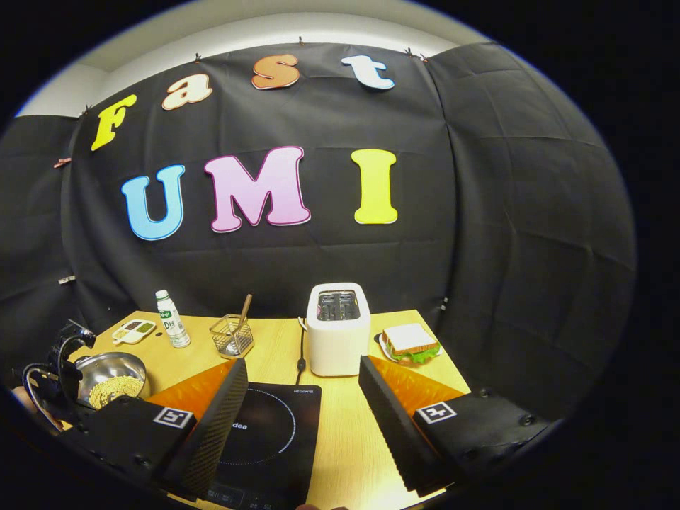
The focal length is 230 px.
distance camera the spot at (262, 93)
Answer:
632 mm.
Which is farther away in this picture, the spot at (137, 278) or the spot at (224, 333)?
Answer:
The spot at (137, 278).
2000 mm — is the spot at (455, 133) closer than that to the camera?
Answer:
Yes.
Report the depth value at the spot at (442, 369).
Answer:
408 mm.
Estimate the camera's range to the spot at (312, 249).
Answer:
798 mm.
Could you work out the distance between the spot at (442, 369) and the spot at (137, 278)?
Answer:
1150 mm.
